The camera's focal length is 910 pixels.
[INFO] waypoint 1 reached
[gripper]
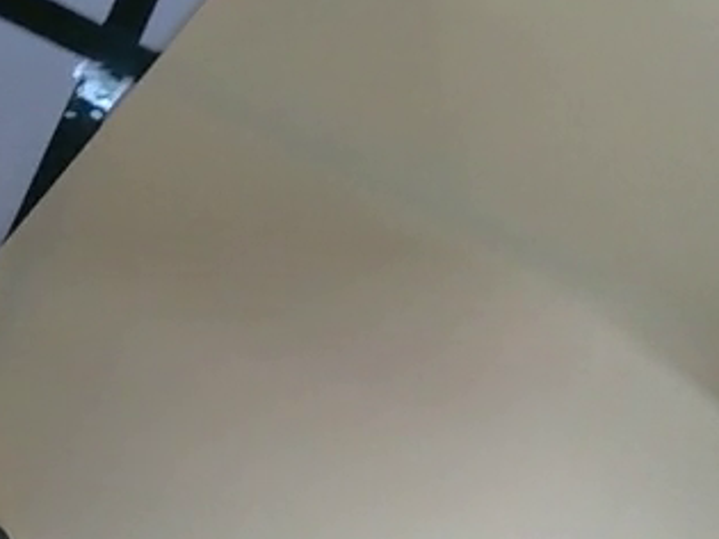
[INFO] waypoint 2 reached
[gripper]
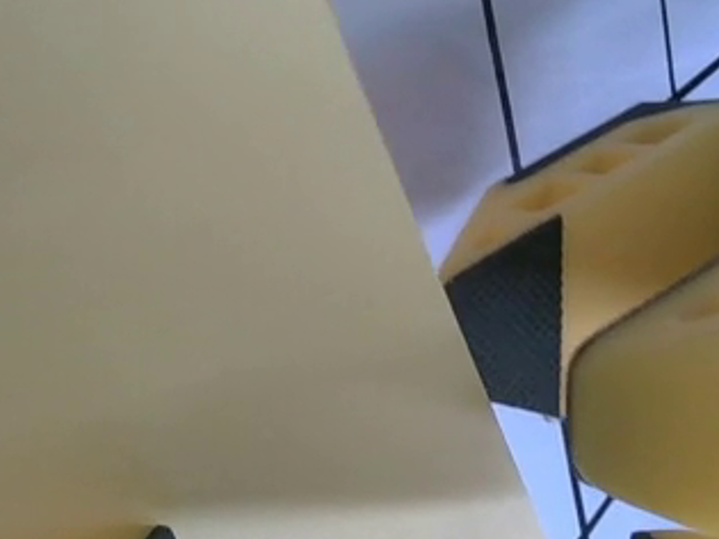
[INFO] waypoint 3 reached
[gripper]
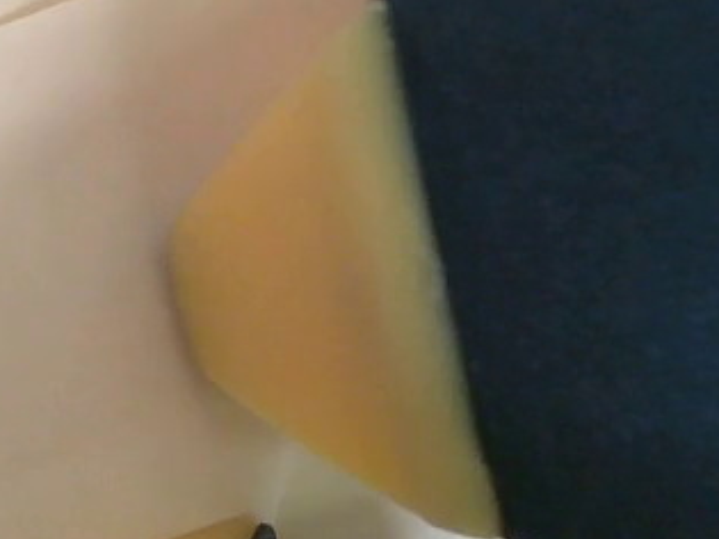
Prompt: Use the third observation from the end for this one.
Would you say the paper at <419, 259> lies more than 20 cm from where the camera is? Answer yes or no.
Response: No

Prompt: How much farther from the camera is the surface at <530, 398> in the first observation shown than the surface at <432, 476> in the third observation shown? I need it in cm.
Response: 6.9 cm

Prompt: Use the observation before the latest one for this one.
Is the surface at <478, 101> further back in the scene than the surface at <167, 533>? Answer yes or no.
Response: Yes

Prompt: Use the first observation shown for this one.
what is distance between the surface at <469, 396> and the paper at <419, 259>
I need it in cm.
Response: 2.1 cm

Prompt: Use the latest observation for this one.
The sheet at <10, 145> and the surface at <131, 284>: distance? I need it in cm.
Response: 1.7 cm

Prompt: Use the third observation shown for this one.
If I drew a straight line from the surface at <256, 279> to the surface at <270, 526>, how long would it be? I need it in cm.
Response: 3.4 cm

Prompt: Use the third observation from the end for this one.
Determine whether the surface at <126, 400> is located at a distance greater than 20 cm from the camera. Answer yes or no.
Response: No

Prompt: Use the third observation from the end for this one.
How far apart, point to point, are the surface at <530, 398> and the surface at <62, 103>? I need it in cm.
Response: 7.3 cm

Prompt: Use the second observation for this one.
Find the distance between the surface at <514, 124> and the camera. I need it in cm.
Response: 21.8 cm

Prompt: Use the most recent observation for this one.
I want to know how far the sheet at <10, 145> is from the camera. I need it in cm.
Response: 8.4 cm

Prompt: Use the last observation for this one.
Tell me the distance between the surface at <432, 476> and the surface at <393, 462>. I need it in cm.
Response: 0.4 cm

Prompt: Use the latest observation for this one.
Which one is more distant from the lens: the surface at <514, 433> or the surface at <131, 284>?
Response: The surface at <131, 284>

